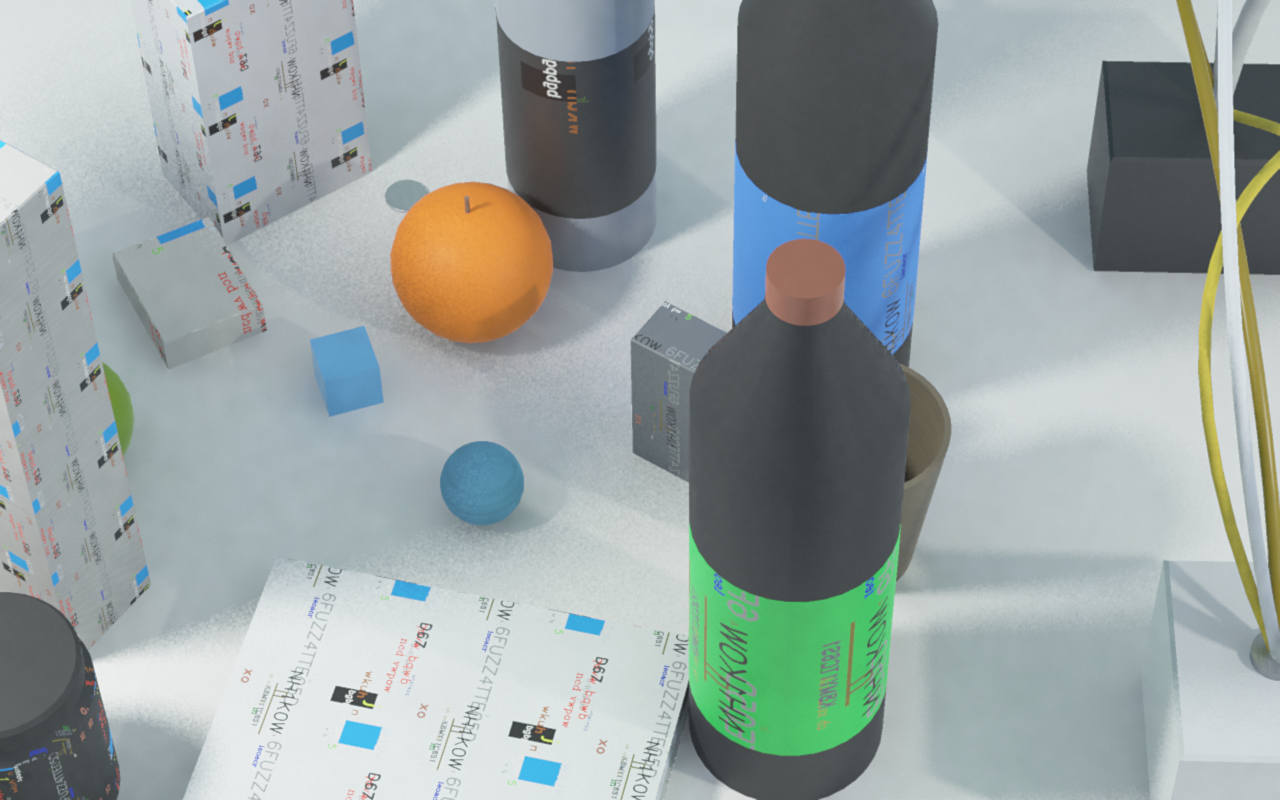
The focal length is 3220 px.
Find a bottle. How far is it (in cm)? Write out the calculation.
Position in the image: (794, 536)
Edge pixels: (689, 519), (900, 519)
Apparent size = 900 - 689 = 211 px
Real size: about 8.6 cm
Depth = focal length * real size / apparent size = 3220 * 8.6 / 211 = 131.2 cm
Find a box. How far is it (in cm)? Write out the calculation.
Position in the image: (189, 292)
Edge pixels: (137, 312), (241, 271)
Apparent size = sqrt((241 - 137)^2 + (312 - 271)^2) = 112 px
Real size: about 5.6 cm
Depth = focal length * real size / apparent size = 3220 * 5.6 / 112 = 161.0 cm
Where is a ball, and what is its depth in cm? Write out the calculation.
Position in the image: (482, 483)
Edge pixels: (440, 483), (523, 483)
Apparent size = 523 - 440 = 83 px
Real size: about 3.9 cm
Depth = focal length * real size / apparent size = 3220 * 3.9 / 83 = 151.3 cm
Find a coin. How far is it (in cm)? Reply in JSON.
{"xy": [404, 195], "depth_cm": 166.0}
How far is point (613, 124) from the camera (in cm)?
155.1
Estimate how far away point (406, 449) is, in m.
1.558
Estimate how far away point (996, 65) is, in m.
1.717
